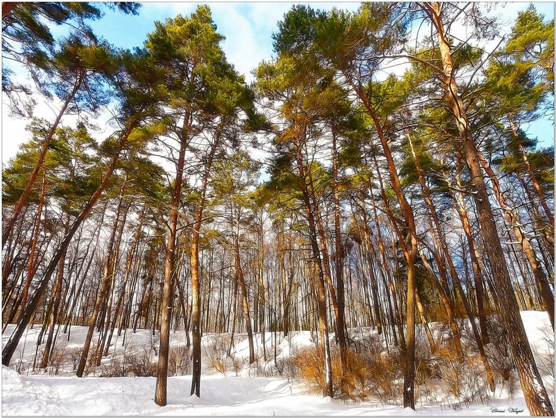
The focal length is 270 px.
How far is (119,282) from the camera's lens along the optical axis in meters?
20.8

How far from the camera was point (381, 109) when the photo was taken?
7.89 metres

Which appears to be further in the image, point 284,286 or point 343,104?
point 284,286

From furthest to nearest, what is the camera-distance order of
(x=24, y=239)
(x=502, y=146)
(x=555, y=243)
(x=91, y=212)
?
(x=24, y=239), (x=91, y=212), (x=502, y=146), (x=555, y=243)

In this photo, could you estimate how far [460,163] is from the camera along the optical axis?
9656mm

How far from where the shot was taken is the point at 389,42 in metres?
6.03

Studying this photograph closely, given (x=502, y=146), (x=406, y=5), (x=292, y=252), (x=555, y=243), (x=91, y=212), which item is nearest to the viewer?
(x=555, y=243)

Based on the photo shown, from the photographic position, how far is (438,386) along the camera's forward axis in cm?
857

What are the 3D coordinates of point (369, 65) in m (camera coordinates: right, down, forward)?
(2.30, -3.62, 6.79)

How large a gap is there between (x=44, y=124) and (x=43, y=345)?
1557cm

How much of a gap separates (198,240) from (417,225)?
457 inches

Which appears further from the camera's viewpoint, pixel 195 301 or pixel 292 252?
pixel 292 252

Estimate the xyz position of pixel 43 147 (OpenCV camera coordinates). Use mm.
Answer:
(-7705, -2001, 8805)

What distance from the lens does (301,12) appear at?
7098mm

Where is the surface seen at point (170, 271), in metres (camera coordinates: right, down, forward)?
(-2.82, 1.64, 7.05)

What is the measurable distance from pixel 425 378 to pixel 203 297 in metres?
17.3

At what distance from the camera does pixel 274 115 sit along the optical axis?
9164 millimetres

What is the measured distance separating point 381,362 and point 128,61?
38.4ft

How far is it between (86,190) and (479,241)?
17.8 meters

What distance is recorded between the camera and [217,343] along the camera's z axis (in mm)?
17016

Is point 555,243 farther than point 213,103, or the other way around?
point 213,103

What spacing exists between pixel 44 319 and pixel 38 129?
13.8 m

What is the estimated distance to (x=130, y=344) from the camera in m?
18.1
